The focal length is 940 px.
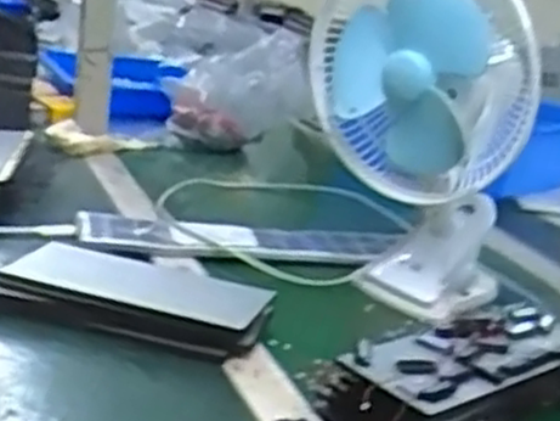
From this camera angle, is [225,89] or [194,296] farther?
[225,89]

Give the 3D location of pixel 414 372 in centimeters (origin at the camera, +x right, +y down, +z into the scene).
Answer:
(8.5, 10.1, 58.8)

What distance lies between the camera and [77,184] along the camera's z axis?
1031 mm

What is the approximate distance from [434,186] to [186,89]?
1.928 feet

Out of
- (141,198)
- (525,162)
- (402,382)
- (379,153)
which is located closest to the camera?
(402,382)

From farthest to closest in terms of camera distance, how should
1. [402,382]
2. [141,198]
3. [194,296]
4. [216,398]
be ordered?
[141,198]
[194,296]
[216,398]
[402,382]

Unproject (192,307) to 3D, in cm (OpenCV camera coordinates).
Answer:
(-6.3, 7.0, 68.8)

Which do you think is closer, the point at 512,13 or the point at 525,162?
the point at 512,13

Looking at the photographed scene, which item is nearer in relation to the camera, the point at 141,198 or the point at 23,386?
the point at 23,386

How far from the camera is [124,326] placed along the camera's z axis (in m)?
0.693

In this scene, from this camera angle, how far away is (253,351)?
684mm

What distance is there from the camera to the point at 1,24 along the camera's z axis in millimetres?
1121

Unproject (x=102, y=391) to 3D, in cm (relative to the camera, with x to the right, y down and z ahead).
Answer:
(-11.8, 12.1, 63.9)

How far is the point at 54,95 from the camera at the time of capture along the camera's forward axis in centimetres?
134.1

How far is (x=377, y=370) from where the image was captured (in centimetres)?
58.7

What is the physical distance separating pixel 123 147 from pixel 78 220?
0.333 m

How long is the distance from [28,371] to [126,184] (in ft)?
1.366

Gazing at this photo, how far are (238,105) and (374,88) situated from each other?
21.89 inches

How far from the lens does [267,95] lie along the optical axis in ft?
4.270

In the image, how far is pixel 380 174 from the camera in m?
0.826

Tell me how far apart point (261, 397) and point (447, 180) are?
260 mm

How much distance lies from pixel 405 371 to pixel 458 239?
28.7 cm

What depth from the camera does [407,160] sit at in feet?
2.688
